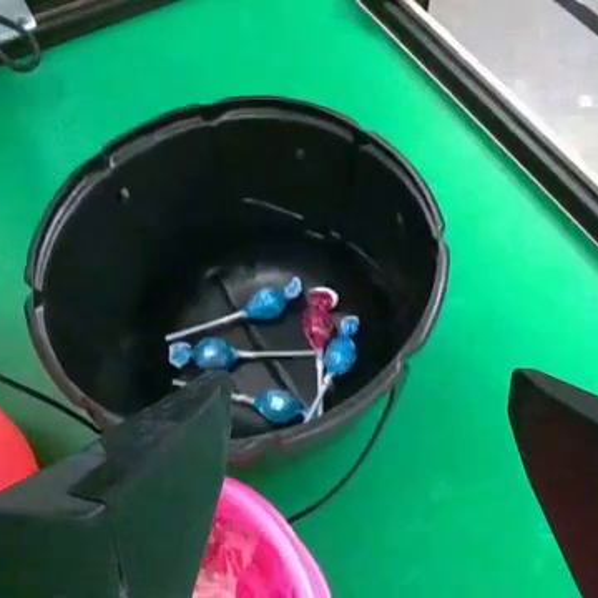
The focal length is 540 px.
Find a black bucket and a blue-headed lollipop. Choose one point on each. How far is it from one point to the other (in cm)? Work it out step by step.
Black bucket: pixel (246, 193), depth: about 31.8 cm
Blue-headed lollipop: pixel (339, 356), depth: about 33.4 cm
Gap in the image plane: about 11.2 cm
Depth gap = 33.4 - 31.8 = 1.6 cm
Straight-line distance = sqrt(gap in the image plane^2 + depth gap^2) = sqrt(11.2^2 + 1.6^2) = 11.3 cm
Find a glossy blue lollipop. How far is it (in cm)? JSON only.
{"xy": [264, 306], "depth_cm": 35.1}
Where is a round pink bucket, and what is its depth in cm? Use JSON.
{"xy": [258, 563], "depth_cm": 22.5}
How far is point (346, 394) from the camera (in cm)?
32.6
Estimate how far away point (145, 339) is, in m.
0.32
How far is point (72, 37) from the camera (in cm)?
49.6
